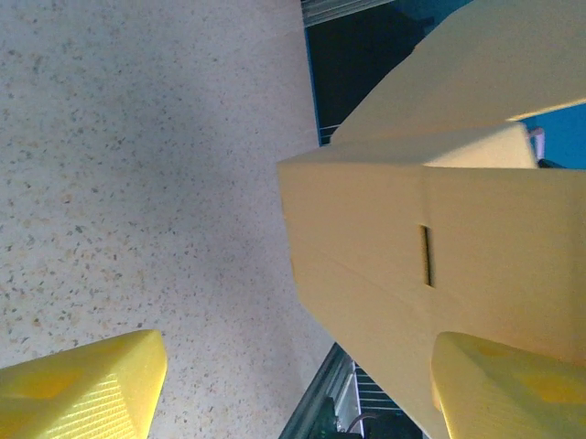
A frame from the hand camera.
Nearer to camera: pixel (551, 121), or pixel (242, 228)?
Pixel (242, 228) is nearer.

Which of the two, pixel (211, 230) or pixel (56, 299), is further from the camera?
Pixel (211, 230) sits farther back.

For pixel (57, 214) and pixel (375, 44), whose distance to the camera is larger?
It's pixel (375, 44).

